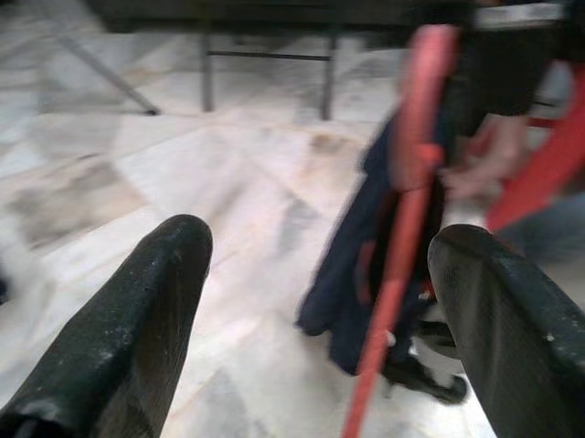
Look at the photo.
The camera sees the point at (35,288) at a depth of 886 millimetres.
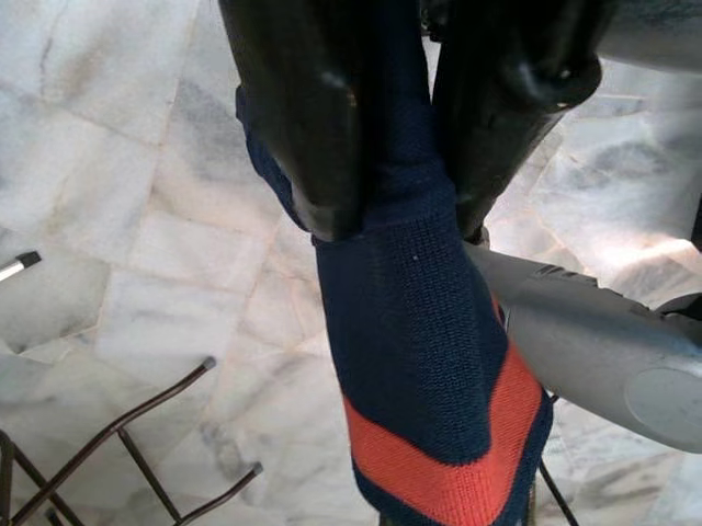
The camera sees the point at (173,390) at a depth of 940 millimetres.
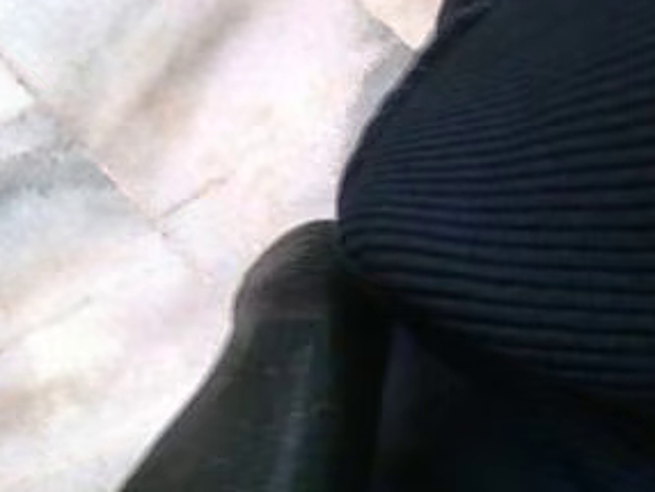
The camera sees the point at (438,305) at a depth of 77 millimetres.
